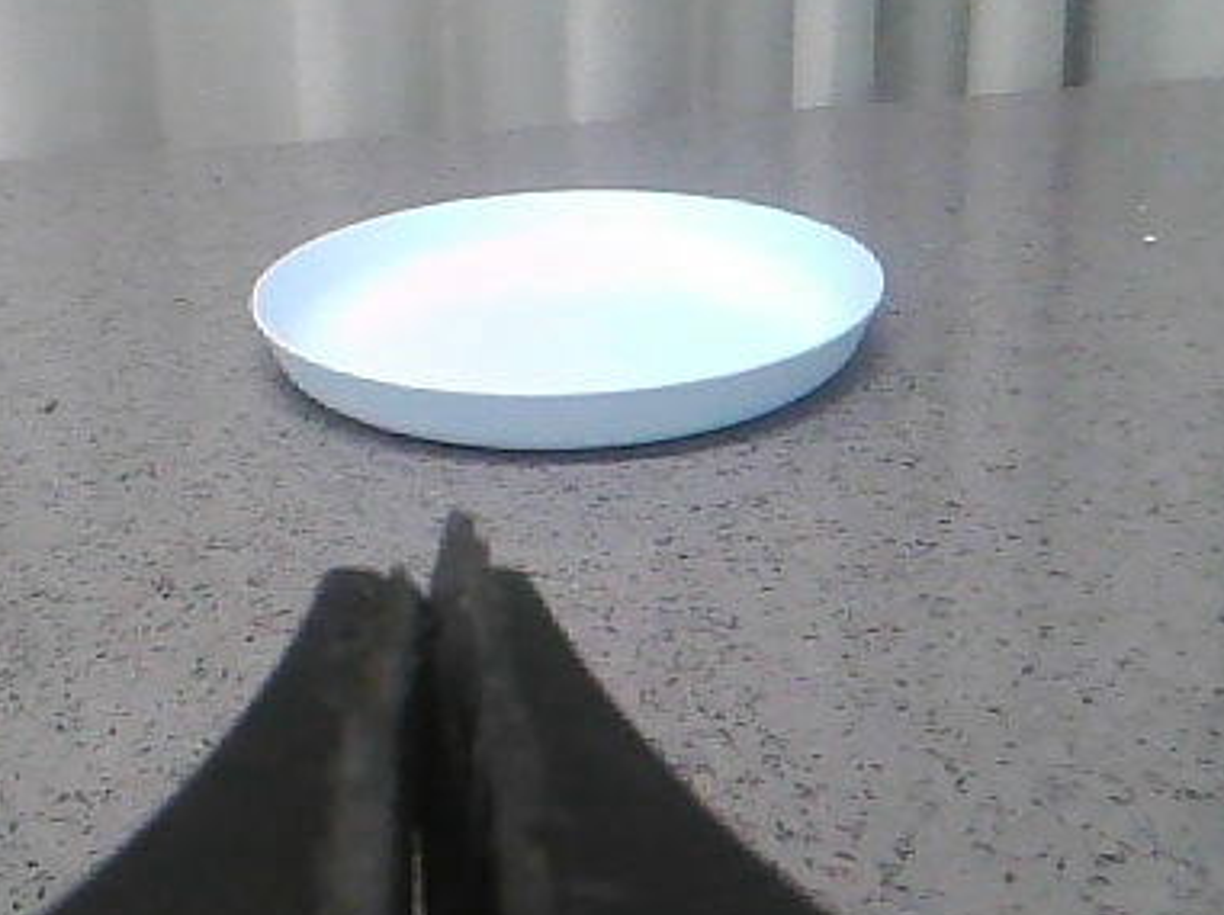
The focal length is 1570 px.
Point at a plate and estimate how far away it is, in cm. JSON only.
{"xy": [528, 316], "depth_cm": 50.0}
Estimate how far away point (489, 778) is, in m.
0.090
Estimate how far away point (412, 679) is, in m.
0.105
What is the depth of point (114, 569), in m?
0.357
